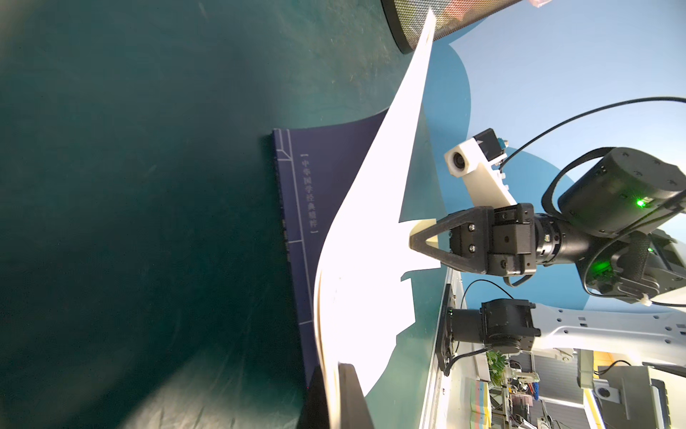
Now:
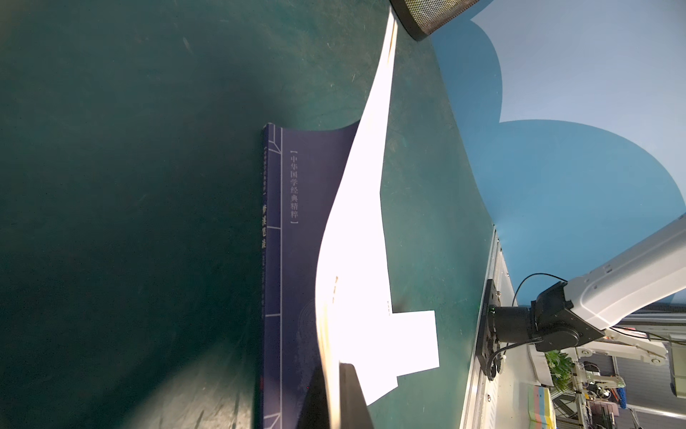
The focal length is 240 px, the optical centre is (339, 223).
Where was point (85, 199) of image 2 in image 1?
[89, 163]
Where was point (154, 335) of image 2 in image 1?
[158, 322]
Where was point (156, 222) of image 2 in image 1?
[165, 199]
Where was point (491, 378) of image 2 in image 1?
[446, 373]
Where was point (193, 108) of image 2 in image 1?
[206, 80]
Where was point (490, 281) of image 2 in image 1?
[448, 285]
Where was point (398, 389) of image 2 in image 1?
[377, 384]
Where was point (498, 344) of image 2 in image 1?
[453, 343]
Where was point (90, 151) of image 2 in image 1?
[97, 108]
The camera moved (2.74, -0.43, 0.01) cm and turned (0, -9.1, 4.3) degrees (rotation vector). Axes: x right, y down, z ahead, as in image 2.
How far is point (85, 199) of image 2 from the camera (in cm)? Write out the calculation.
In image 1: (89, 163)
Lens distortion: small
Corrected for the turn = (89, 163) rotated by (0, 9.1, -4.3) degrees = (155, 186)
Parallax in x = 155 - 85 = 70 px
Pixels from centre = 155 - 339 = -184 px
Depth = (focal length · move right - pixels from centre · move ahead) / parallax = (240 · 2.74 - (-184) · 0.01) / 70 = (657.6 - (-1.84)) / 70 = 659.44 / 70 = 9.4 cm
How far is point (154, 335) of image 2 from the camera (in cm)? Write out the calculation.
In image 1: (158, 322)
Lens distortion: small, but non-square pixels can throw off triangulation
Estimated depth ≈ 10.2 cm
